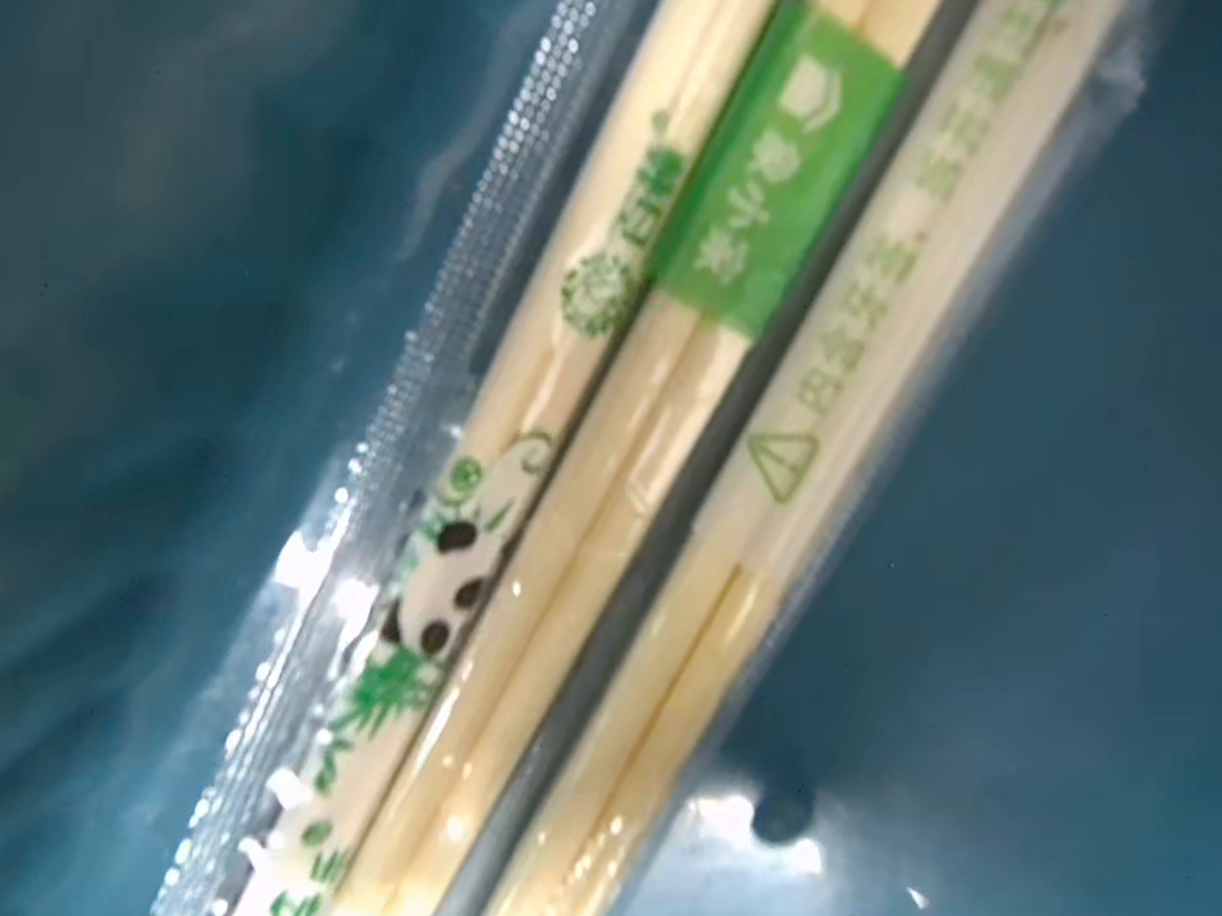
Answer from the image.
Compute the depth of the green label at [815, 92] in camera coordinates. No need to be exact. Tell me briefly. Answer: Close to 8 cm.
